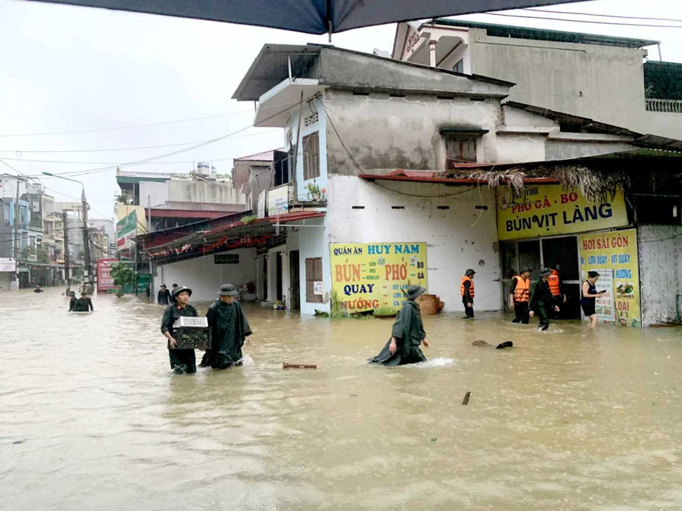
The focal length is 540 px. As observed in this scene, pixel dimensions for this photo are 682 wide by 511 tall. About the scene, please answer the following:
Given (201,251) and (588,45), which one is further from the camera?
(201,251)

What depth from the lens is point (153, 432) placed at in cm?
541

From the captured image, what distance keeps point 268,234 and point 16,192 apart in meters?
44.4

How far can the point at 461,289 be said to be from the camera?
15547 mm

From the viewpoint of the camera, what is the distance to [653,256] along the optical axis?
12.4m

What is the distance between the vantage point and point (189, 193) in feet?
149

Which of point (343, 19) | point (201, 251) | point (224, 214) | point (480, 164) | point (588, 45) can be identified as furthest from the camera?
point (224, 214)

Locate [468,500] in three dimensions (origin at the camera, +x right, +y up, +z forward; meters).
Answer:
(0.87, -1.67, 3.71)

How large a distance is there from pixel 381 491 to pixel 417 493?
254mm

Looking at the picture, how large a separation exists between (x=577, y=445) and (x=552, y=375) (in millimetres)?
3168

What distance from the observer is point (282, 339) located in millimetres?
12656

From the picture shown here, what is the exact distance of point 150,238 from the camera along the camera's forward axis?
3288 centimetres

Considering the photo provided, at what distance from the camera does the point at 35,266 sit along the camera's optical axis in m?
59.5

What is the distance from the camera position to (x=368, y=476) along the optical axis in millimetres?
4156

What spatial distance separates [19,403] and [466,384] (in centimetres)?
572

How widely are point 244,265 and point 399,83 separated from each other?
15.8m

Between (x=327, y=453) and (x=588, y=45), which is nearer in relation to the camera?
(x=327, y=453)

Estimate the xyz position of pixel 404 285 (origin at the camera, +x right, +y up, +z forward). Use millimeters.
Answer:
(2032, -951, 17500)

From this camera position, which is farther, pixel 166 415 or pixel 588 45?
pixel 588 45

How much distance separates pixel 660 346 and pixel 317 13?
33.1 ft

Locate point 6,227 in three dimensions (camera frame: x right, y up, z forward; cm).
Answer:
(-3300, 278, 5369)

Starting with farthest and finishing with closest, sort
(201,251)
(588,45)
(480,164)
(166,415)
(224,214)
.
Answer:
(224,214) → (201,251) → (588,45) → (480,164) → (166,415)

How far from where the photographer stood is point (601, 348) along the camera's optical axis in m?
9.95
